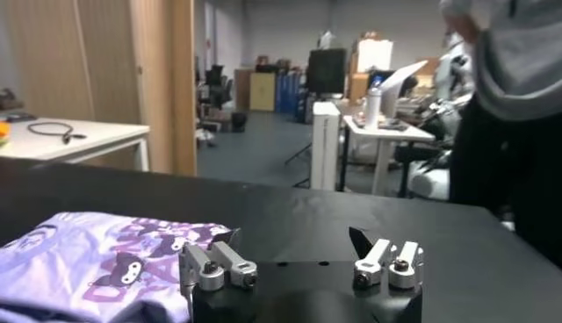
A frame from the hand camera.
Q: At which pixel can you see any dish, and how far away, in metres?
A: I don't see any dish in this image.
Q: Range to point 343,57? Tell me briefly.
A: Somewhere near 2.04m.
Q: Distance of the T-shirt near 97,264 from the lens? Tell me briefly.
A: 0.33m.
